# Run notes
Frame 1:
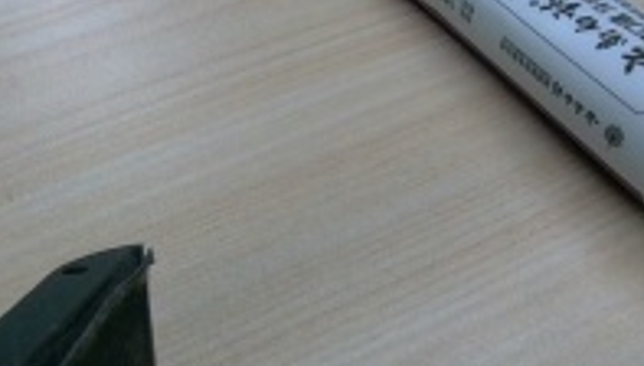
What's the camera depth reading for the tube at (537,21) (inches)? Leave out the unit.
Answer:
6.3
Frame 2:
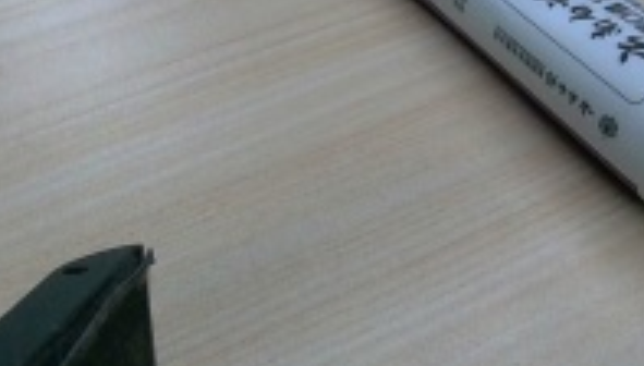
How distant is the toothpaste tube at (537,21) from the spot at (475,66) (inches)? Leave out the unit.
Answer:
1.1
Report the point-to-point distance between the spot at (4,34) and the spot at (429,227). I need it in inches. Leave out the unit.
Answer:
4.9
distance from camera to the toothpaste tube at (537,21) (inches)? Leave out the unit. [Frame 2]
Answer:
6.1
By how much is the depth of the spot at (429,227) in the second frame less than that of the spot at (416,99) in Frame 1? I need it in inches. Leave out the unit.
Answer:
1.1
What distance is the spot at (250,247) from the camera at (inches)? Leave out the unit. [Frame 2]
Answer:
5.8
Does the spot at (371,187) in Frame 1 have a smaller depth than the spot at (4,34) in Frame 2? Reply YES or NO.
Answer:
YES.
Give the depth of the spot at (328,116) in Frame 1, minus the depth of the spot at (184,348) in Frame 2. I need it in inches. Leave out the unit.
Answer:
1.6
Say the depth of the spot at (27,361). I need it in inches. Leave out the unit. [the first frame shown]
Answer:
2.7
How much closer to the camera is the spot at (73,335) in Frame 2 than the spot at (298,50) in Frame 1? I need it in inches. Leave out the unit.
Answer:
4.6
